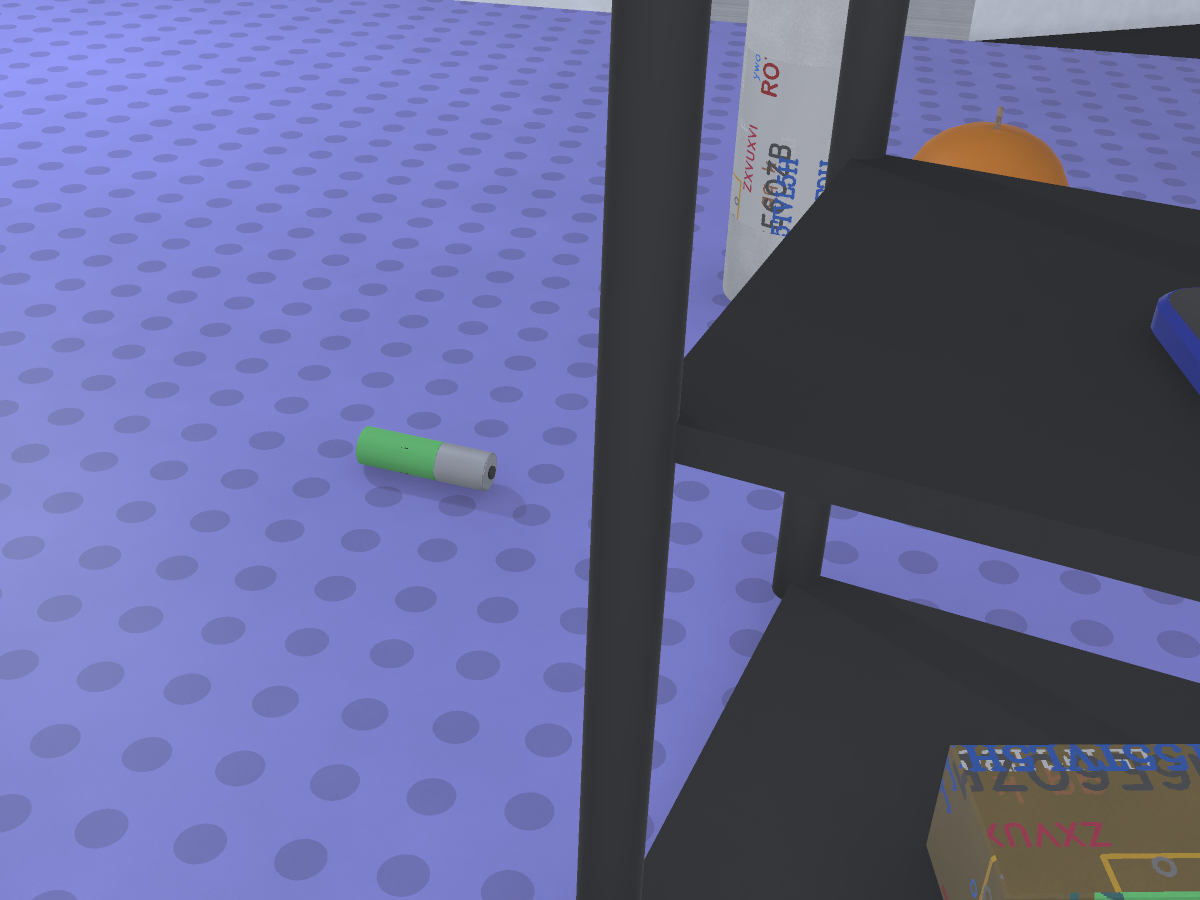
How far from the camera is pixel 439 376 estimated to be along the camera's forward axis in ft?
1.828

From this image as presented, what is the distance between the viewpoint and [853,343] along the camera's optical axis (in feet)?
0.884

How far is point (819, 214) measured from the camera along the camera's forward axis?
32.5 cm

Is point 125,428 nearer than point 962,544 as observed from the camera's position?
No

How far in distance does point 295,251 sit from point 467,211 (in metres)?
0.097

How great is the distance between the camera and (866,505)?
0.233m

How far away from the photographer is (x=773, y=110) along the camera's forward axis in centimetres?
56.7

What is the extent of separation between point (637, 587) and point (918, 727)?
0.524ft

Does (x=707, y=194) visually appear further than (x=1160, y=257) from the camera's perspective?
Yes

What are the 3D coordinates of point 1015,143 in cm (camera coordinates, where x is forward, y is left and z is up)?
(61.4, -18.9, 13.9)

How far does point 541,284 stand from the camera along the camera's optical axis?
2.082ft

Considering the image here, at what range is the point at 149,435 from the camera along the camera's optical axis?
0.511 metres

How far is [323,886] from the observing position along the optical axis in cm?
33.7

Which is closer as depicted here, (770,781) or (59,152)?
(770,781)

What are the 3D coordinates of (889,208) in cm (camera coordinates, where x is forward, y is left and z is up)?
(33.0, -7.1, 5.9)

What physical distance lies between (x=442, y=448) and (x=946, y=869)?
23.4cm

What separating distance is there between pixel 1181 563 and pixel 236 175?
2.037 ft
